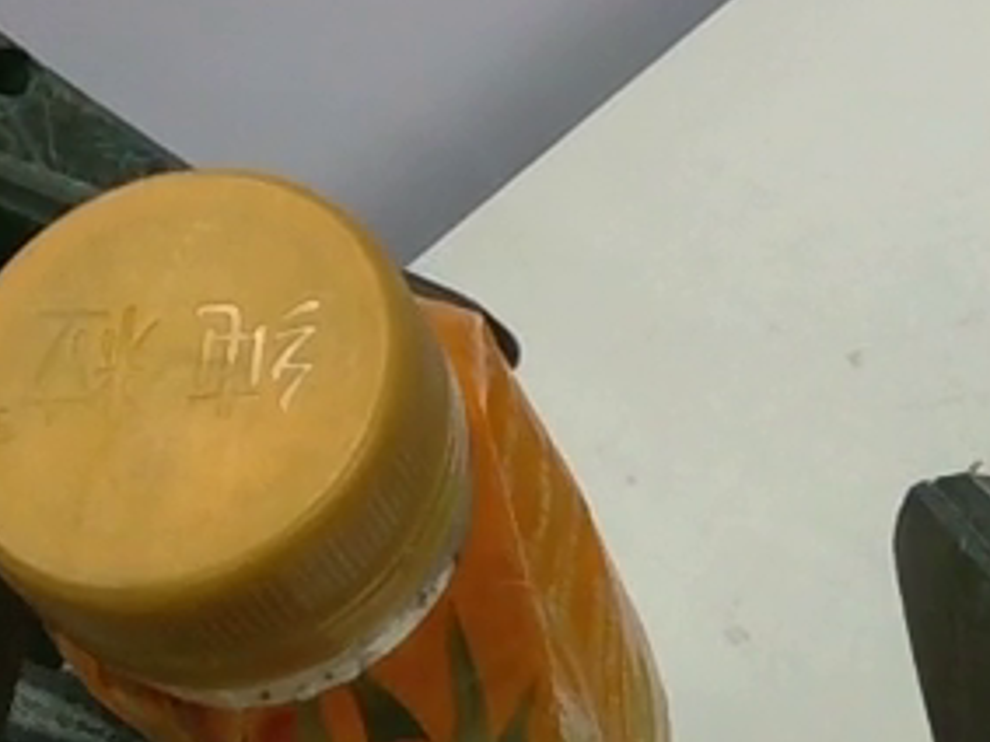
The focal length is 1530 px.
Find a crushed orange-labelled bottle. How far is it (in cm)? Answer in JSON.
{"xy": [264, 491], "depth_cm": 11.1}
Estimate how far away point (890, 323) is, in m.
0.584
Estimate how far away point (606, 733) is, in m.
0.164
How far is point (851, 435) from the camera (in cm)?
56.1
